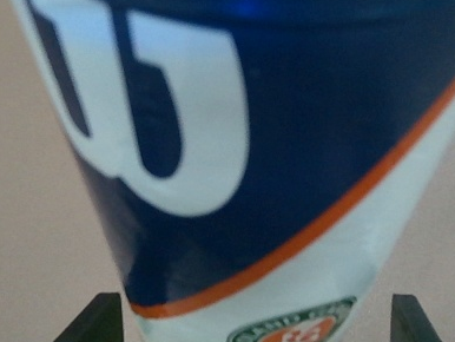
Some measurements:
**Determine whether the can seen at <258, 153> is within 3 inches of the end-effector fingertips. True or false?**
false

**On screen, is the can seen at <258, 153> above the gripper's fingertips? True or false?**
true

